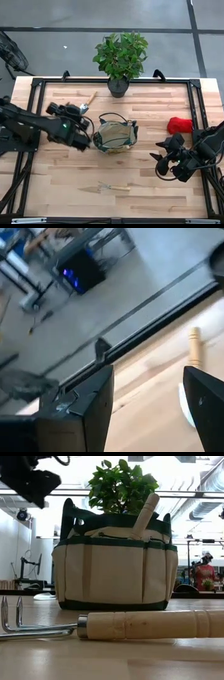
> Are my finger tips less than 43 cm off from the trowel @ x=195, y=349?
Yes.
